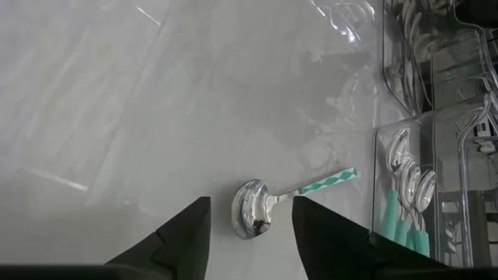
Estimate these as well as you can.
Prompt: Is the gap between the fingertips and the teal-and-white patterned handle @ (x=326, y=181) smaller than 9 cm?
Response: No.

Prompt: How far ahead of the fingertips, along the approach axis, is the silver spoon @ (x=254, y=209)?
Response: 6 cm more.

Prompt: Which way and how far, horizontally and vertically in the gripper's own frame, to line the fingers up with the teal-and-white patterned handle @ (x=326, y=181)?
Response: Move the gripper 8 cm right and 5 cm down.

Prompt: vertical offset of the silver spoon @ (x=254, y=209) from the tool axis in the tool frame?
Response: The TCP, moving up or down in the gripper frame to center on the silver spoon @ (x=254, y=209), needs to go 4 cm down.

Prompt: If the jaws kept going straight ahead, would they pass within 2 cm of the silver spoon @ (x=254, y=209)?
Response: No.

